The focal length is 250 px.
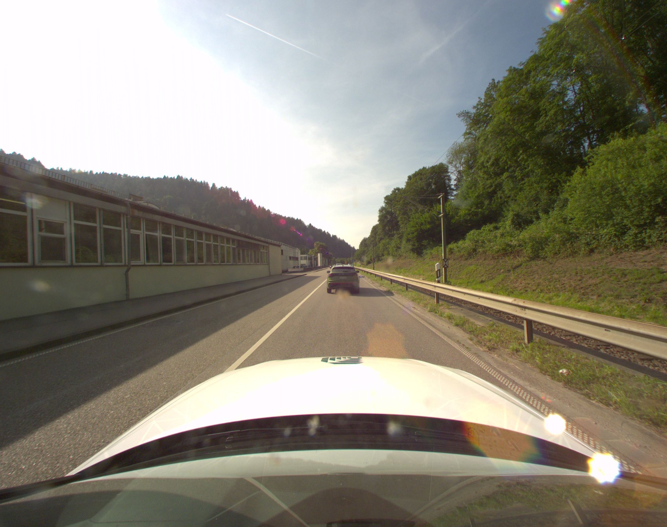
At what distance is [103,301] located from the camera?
9.40 metres

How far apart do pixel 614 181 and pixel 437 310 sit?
1343 cm

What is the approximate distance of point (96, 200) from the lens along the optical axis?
906 cm

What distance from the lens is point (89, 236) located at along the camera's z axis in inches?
404

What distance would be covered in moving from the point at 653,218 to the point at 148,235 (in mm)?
23978

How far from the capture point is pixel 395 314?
7458mm

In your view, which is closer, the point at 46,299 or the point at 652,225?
the point at 46,299

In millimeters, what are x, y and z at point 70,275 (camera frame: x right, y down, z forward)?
(-8918, 440, 8303)

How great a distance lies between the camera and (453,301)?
9.80 meters

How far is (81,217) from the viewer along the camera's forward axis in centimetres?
903

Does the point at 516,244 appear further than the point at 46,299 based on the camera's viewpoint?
Yes

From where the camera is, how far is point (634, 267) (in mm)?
10984

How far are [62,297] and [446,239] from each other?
44931 millimetres

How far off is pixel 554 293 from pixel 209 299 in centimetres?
1651

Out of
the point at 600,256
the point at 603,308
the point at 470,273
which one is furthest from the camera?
the point at 470,273

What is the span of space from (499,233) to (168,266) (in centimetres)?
2934

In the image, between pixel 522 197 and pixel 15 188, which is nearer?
pixel 15 188

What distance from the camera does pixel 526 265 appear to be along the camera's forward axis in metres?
18.1

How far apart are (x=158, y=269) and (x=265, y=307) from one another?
7.26 metres

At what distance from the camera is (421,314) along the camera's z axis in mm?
7400

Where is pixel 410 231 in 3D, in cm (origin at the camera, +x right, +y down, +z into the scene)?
(1336, -548, 4612)

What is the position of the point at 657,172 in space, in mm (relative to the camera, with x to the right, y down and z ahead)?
(14113, -3911, 11020)

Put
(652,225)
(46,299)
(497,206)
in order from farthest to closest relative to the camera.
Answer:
1. (497,206)
2. (652,225)
3. (46,299)
